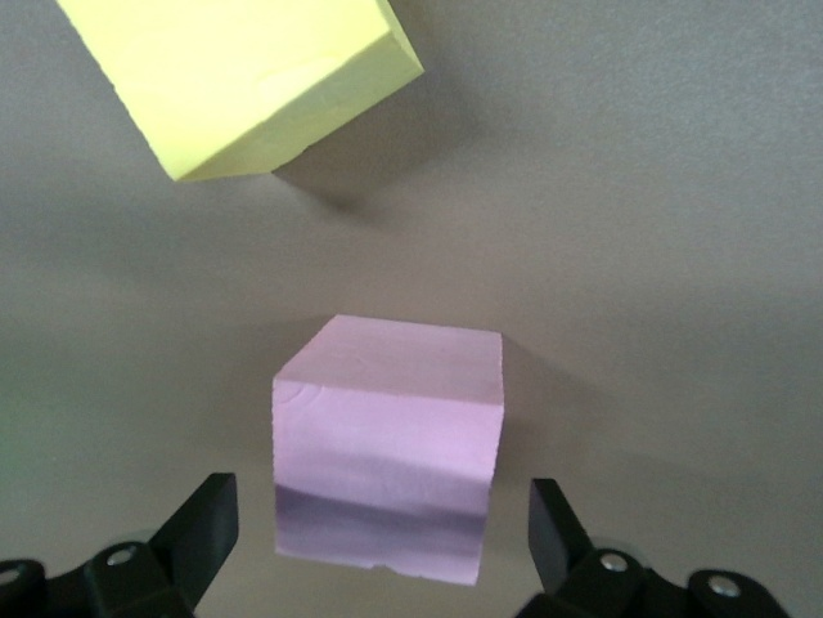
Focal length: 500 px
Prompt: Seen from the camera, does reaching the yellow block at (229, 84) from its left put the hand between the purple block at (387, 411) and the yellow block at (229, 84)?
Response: no

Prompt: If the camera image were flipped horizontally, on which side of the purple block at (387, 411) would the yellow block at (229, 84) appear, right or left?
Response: right

